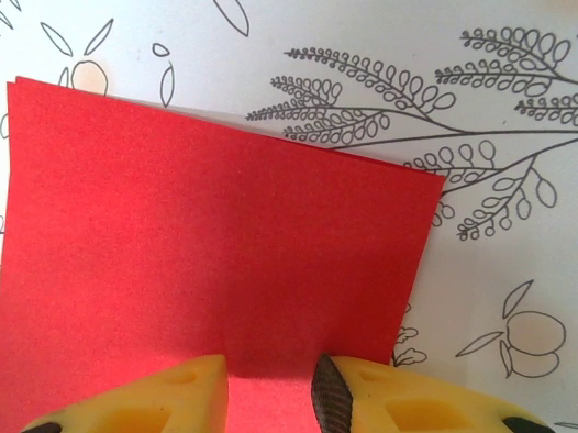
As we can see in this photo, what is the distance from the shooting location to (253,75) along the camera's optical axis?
3.08 inches

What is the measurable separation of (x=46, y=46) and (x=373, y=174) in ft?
0.241

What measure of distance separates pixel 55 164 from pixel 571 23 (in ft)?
0.332

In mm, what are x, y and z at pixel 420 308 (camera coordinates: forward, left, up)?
(82, -25, -17)

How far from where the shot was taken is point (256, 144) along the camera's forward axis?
81 millimetres

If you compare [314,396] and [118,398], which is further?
[314,396]

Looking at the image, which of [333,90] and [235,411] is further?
[235,411]

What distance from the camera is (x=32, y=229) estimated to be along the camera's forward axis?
0.334ft

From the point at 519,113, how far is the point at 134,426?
0.264ft

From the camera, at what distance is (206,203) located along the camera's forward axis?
8.7 centimetres

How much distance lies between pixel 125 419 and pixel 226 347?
0.029 metres

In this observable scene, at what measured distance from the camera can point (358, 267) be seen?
0.083 m

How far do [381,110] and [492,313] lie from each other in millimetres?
42

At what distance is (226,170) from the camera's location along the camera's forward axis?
0.084 m

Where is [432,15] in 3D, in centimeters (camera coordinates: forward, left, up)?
(6.8, -2.3, 3.2)

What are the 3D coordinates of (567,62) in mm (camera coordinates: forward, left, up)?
(65, -42, 23)

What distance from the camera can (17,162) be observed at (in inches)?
3.87

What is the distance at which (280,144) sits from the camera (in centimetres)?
8.0

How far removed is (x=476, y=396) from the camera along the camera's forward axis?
71 mm
